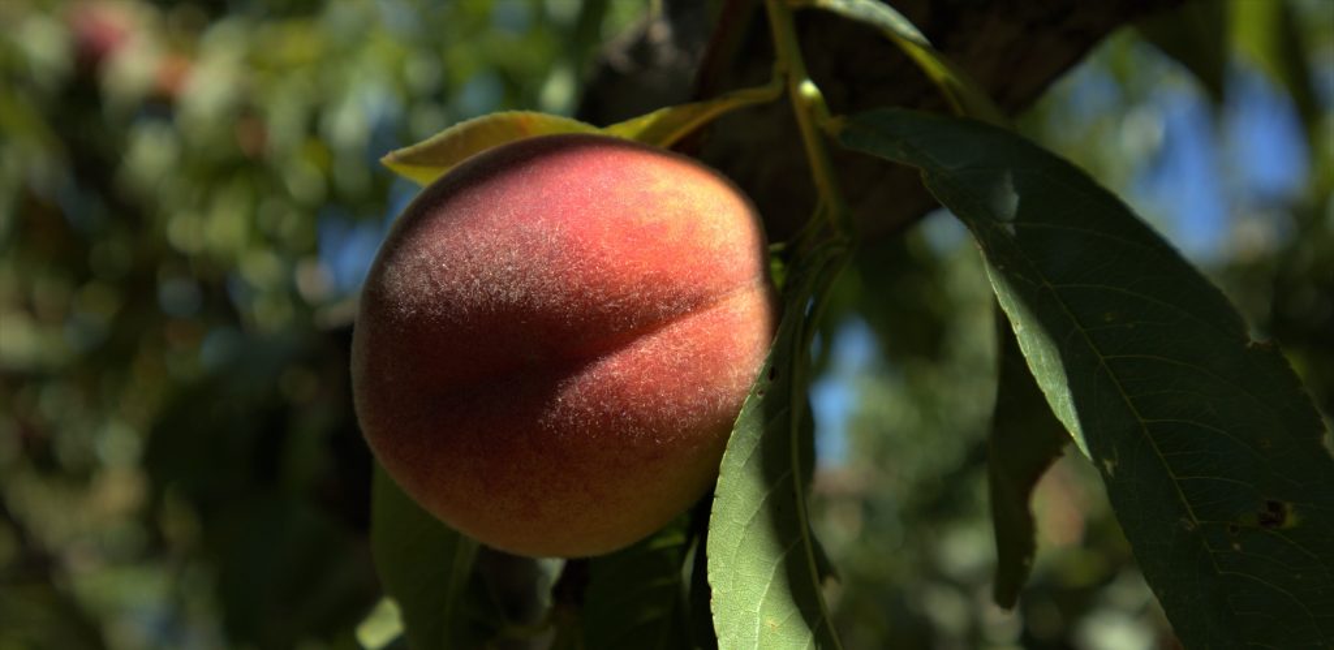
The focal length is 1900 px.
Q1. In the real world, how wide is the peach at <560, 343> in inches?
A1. Around 2.7in

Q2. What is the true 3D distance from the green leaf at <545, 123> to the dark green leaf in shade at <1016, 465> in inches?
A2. Around 3.9in

